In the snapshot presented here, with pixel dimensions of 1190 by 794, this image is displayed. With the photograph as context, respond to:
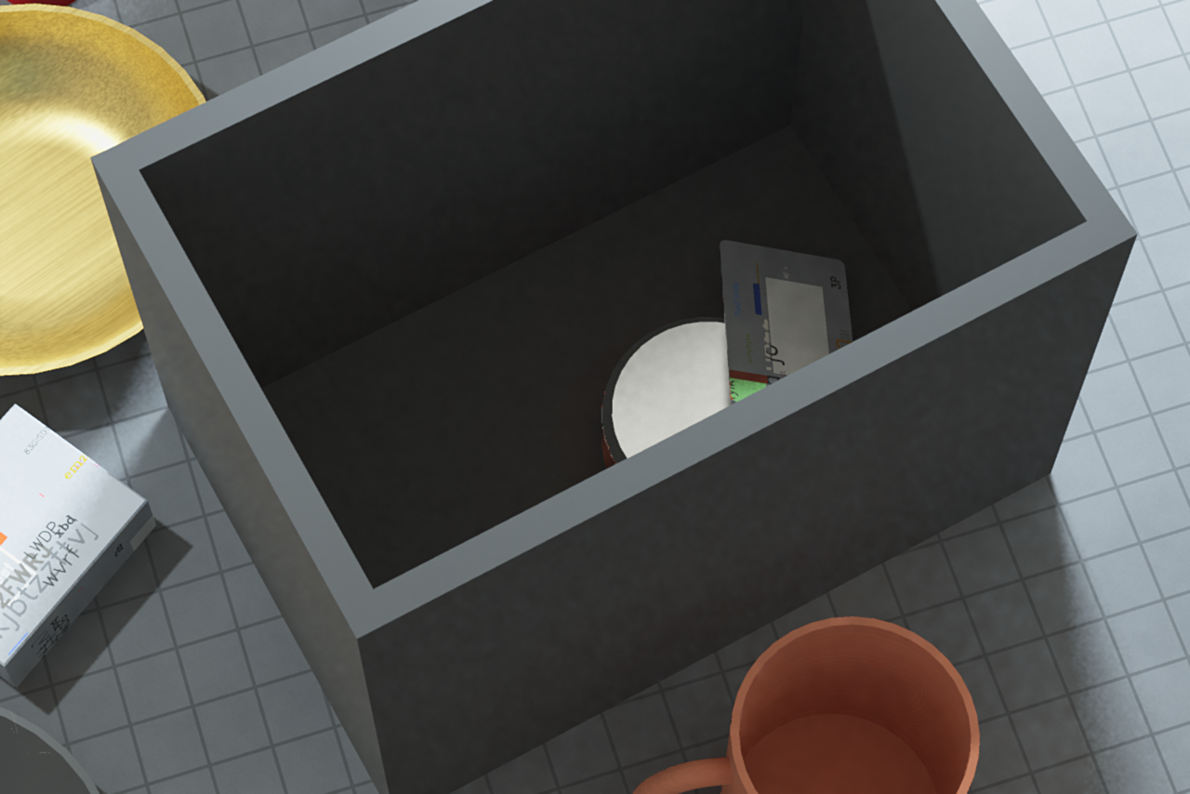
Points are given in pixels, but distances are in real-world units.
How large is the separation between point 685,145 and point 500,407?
0.13m

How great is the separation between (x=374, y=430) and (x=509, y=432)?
0.181 feet

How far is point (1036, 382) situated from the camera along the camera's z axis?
1.16 m

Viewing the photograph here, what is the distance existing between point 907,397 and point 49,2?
1.514ft

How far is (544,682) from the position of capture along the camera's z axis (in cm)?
116.7

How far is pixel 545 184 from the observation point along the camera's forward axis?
4.150 feet

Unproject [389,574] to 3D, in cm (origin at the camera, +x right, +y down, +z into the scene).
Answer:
(-8.2, 7.1, 125.9)

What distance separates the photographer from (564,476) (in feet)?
4.19

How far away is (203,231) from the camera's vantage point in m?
1.15

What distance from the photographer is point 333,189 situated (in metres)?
1.17

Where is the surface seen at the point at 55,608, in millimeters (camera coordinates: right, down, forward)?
(-210, 82, 1228)

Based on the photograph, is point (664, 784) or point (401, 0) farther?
point (401, 0)

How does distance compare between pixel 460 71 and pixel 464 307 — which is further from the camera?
pixel 464 307

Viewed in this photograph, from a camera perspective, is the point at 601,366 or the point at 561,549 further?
the point at 601,366

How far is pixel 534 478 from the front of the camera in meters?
1.28

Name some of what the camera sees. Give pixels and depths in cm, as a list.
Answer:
- box [55,537]: 123.8 cm

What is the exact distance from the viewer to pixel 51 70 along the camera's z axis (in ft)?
4.38

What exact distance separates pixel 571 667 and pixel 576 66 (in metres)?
0.23
